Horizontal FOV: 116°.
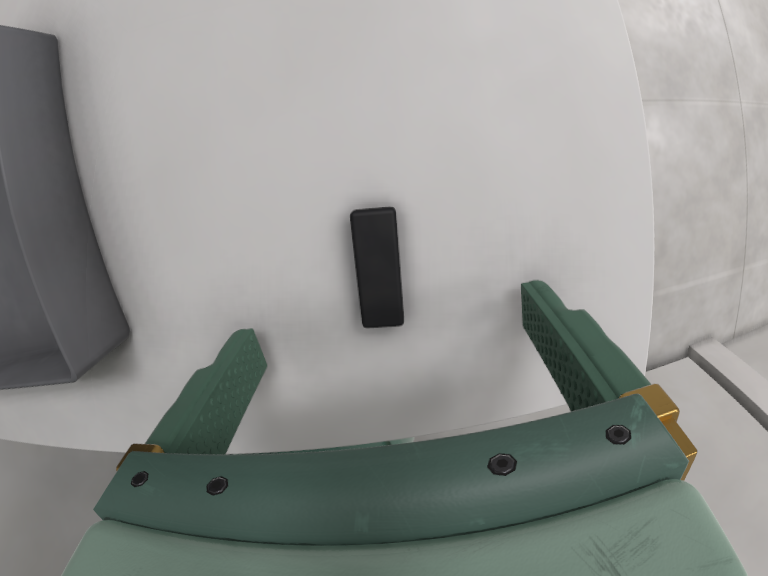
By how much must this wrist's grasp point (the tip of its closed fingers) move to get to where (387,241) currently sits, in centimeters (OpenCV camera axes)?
(0.0, -3.4, -0.6)

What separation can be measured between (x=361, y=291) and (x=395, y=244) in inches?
0.94

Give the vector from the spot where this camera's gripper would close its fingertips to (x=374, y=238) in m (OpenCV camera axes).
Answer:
(-0.005, -0.035, -0.006)

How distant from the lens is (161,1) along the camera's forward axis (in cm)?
11.7

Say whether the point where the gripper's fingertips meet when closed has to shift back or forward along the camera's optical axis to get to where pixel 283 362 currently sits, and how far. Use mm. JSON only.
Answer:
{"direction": "forward", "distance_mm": 24}

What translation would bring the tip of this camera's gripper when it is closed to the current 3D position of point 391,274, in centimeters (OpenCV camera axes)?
(0.2, -2.2, -0.1)

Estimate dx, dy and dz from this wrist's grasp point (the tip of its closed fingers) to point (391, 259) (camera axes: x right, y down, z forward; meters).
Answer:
(0.002, -0.027, -0.003)

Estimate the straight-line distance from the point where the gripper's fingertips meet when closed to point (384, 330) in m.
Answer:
0.017

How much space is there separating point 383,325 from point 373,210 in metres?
0.048

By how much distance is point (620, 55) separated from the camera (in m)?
0.120

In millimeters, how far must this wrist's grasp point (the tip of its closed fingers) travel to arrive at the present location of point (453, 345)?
37

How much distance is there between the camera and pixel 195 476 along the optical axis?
61 millimetres

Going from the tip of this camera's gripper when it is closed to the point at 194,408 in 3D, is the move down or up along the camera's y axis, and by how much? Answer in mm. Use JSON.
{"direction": "down", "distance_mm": 22}

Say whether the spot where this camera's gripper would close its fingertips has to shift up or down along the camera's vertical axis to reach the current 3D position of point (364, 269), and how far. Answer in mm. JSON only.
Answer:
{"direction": "up", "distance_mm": 24}

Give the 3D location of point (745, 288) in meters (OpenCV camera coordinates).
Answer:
(1.384, 0.002, 0.982)

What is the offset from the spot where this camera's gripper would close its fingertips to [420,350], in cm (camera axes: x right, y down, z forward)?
(1.6, 1.2, 1.9)

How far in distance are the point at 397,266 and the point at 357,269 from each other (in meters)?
0.016

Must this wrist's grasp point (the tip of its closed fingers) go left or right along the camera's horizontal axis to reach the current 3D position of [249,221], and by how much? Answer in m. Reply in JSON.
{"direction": "left", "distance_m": 0.058}

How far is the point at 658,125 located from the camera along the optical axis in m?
0.831

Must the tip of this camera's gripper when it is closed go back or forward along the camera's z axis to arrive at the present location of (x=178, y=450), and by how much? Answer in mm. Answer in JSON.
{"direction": "back", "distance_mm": 64}
